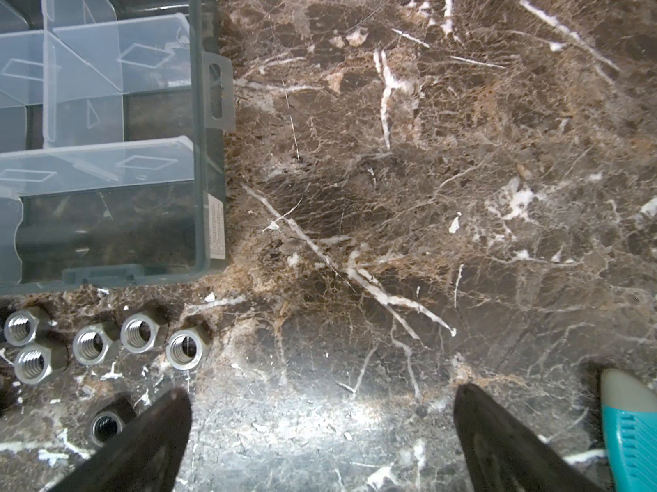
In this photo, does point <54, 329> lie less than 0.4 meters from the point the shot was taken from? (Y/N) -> Y
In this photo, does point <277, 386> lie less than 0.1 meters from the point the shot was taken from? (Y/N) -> N
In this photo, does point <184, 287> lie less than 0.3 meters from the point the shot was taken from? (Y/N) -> Y
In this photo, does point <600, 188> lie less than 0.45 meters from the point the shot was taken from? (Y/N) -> Y
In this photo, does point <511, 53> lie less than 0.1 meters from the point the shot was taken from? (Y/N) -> N
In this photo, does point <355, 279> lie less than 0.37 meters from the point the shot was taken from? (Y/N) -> Y
